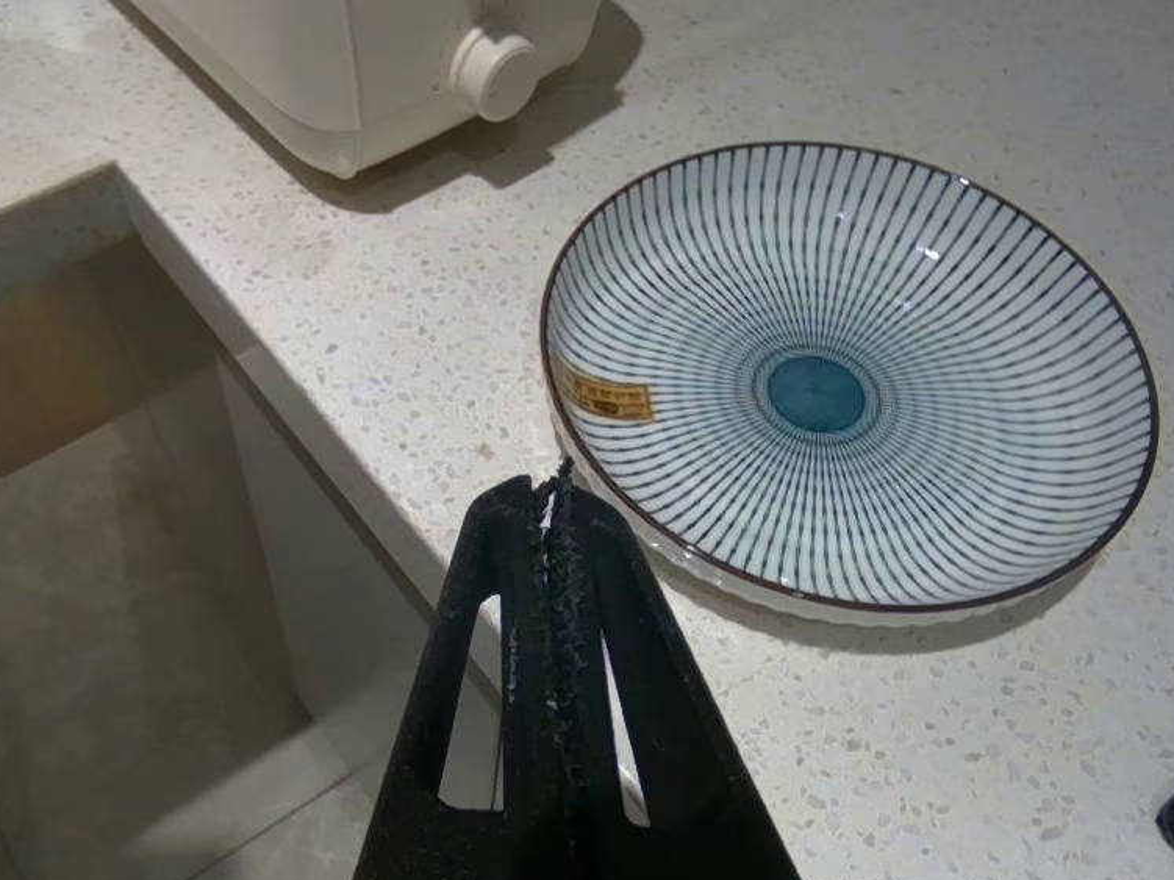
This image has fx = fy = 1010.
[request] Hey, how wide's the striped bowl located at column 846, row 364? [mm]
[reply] Around 183 millimeters
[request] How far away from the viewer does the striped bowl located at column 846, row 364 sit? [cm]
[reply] Around 33.4 centimeters
